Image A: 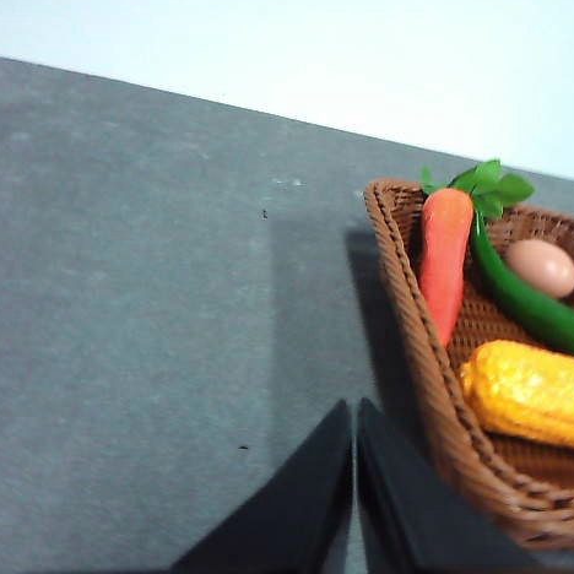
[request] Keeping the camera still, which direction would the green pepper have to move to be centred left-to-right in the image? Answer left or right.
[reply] Left.
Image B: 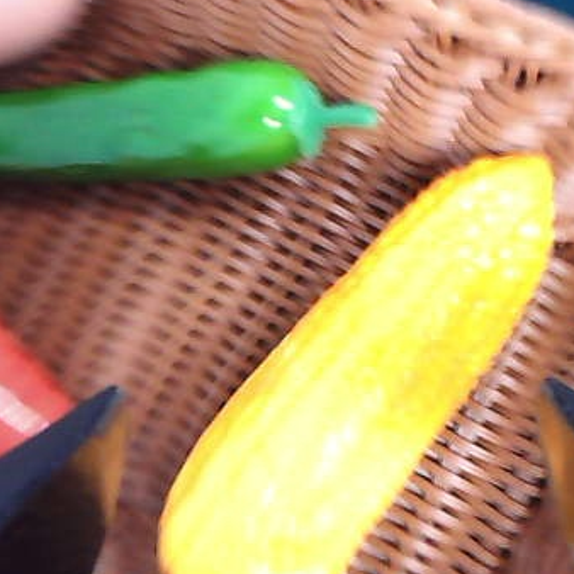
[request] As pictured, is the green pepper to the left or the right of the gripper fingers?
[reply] Left.
